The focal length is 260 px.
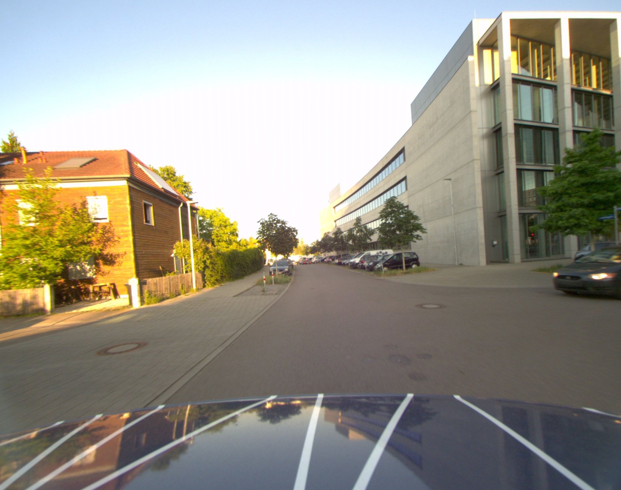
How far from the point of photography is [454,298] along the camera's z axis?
904cm

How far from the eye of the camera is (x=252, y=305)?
9.78 m

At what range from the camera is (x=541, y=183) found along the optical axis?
24.8 metres

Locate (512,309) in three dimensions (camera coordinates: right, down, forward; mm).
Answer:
(5450, 1736, 6803)

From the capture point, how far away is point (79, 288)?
13.5m

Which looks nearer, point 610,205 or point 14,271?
point 14,271

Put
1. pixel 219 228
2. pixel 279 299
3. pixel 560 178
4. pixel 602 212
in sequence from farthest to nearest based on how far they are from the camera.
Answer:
pixel 219 228 > pixel 560 178 > pixel 602 212 > pixel 279 299

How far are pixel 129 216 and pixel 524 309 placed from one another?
54.5ft

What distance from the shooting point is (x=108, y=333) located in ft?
23.0

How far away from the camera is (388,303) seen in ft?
28.6

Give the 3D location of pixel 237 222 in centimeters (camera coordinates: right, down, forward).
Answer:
(-860, -264, 3234)

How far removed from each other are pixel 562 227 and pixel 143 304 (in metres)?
17.8

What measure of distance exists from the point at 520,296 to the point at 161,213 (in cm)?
1872

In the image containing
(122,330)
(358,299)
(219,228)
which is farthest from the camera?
(219,228)

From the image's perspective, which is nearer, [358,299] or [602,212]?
[358,299]

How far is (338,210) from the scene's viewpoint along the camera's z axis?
64.1 m

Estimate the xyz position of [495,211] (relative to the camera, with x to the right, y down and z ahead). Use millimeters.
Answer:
(15165, -2681, 21264)

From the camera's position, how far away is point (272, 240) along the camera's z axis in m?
18.1

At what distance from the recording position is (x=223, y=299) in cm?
1158

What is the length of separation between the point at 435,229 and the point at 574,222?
1395 centimetres

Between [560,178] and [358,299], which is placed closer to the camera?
[358,299]

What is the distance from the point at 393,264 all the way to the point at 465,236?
585 cm

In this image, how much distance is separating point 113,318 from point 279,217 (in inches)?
478
